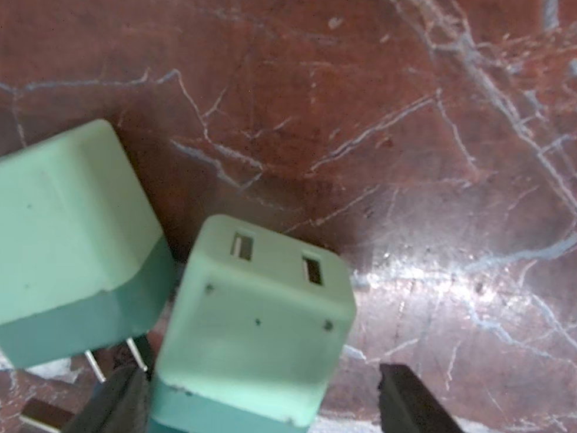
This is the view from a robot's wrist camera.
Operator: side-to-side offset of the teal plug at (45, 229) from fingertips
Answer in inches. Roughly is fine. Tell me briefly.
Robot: About 2 in left.
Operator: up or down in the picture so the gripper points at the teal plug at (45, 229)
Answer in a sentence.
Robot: Head up to aim at the teal plug at (45, 229).
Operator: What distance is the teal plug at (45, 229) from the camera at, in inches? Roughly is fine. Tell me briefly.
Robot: 3 in.
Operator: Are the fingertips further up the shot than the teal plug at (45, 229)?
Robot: No.
